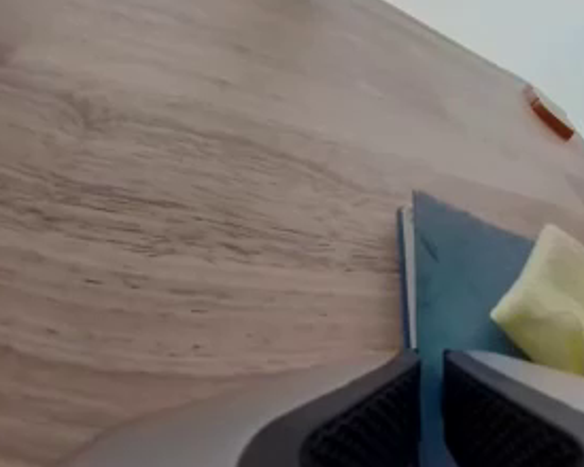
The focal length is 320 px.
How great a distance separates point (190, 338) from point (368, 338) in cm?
6.0

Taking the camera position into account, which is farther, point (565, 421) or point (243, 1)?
point (243, 1)

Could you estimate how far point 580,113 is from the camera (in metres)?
0.934

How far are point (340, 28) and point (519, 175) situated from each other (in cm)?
22.8

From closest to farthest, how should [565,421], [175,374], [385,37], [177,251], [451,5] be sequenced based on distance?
[565,421], [175,374], [177,251], [385,37], [451,5]

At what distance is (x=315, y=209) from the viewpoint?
0.145m

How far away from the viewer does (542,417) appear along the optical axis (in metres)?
0.051

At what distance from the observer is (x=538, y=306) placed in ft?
0.352

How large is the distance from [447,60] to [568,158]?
0.230 meters

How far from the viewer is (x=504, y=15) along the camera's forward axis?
0.689 metres

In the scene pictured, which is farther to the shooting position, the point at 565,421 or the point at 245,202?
the point at 245,202

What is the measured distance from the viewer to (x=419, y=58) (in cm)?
31.8

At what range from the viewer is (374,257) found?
13.8cm

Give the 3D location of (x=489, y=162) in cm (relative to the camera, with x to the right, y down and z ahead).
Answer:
(15.9, -5.8, 22.4)

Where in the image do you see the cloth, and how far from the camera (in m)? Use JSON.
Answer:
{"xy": [555, 300], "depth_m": 0.111}

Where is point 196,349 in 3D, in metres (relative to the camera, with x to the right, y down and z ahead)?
(-0.030, 0.035, 0.102)

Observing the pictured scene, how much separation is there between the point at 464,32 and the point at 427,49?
639mm

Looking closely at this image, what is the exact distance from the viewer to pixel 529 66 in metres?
0.810
